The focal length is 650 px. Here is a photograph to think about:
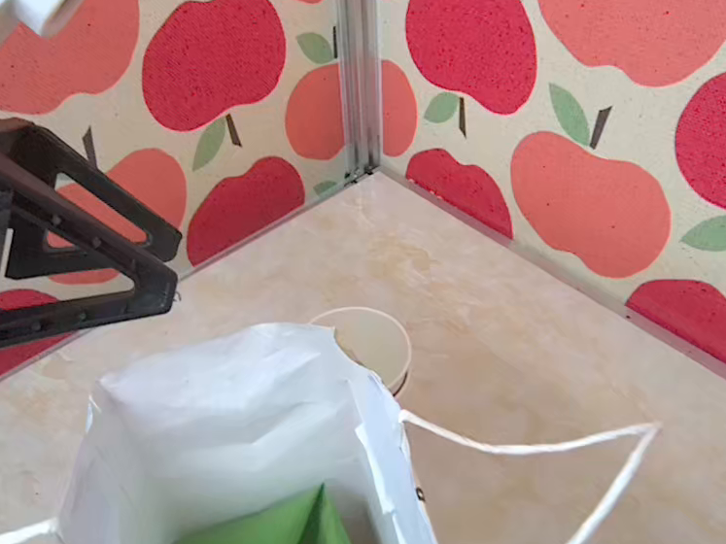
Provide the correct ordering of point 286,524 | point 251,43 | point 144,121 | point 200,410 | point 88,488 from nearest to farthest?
1. point 88,488
2. point 200,410
3. point 286,524
4. point 144,121
5. point 251,43

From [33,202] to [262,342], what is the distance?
127 mm

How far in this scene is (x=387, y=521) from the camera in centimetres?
28.8

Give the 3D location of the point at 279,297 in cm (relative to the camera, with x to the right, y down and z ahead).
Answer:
(-9.4, 2.6, 72.2)

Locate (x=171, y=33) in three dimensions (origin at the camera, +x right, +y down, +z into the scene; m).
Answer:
(-0.203, -0.234, 0.685)

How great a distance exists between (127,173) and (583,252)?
0.50 m

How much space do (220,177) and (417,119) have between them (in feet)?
0.83

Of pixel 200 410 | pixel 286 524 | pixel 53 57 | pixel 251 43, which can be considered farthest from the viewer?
pixel 251 43

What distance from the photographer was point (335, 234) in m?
0.80

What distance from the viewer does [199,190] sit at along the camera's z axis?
2.613ft

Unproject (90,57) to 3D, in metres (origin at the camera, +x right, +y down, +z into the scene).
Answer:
(-0.269, -0.197, 0.638)

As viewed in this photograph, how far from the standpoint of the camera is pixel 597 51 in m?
0.61

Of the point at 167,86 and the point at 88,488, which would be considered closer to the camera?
the point at 88,488

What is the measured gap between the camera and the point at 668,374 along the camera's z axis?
0.62 m

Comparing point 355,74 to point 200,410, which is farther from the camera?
point 355,74

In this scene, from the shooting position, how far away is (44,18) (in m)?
0.21

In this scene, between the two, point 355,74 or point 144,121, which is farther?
point 355,74

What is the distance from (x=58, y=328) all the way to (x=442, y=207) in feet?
2.15

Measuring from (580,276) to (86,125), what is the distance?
54.2 cm

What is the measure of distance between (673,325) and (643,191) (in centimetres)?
13.0

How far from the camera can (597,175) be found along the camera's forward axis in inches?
25.79

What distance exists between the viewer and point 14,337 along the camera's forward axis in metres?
0.20

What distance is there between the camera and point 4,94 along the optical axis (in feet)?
1.96
